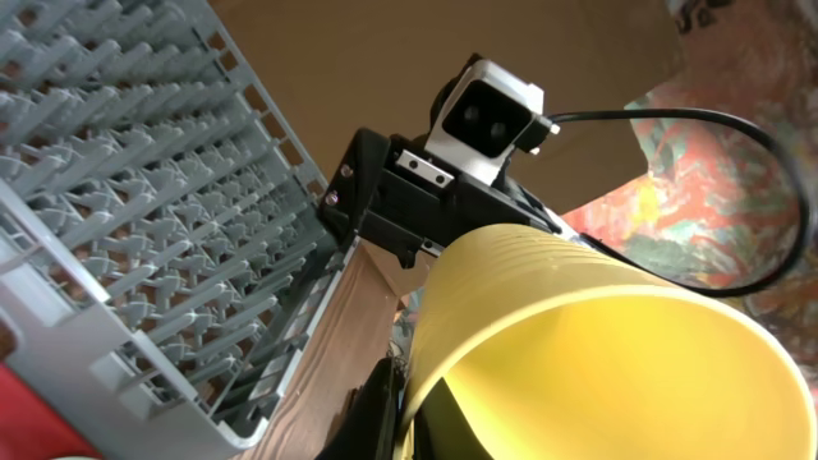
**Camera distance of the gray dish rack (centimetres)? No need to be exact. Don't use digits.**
Forty-seven centimetres

